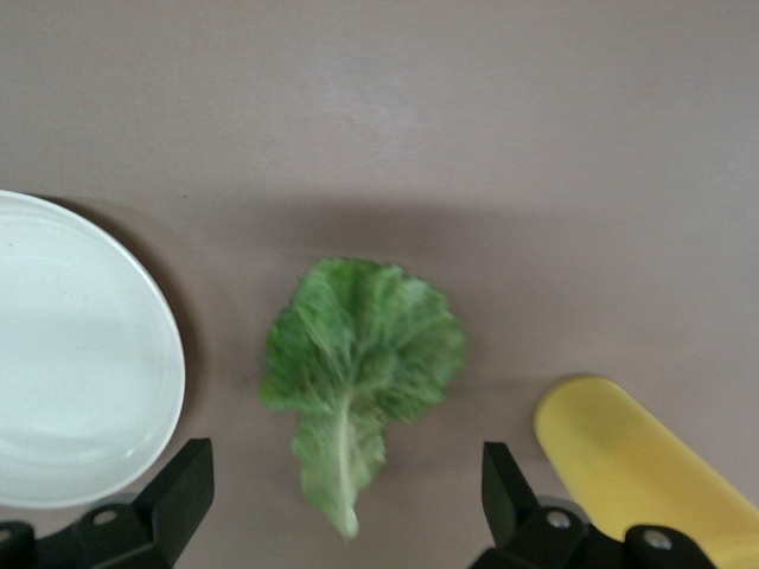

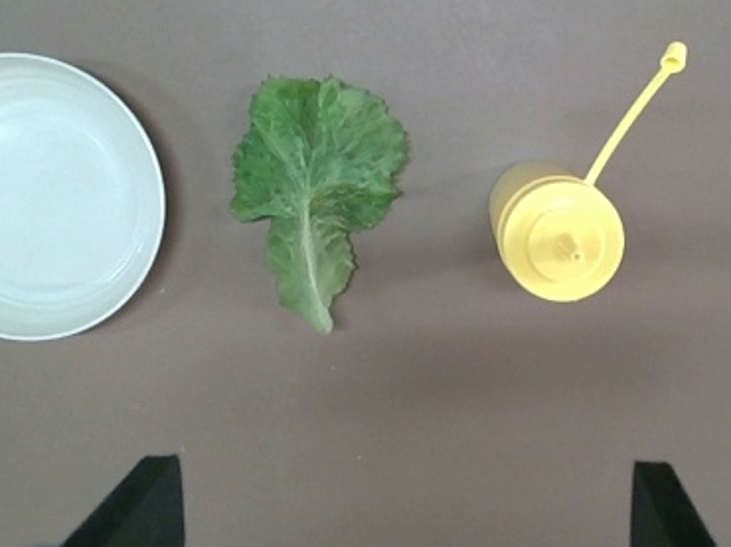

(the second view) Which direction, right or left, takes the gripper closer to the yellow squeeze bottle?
right

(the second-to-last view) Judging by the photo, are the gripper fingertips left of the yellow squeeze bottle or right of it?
left

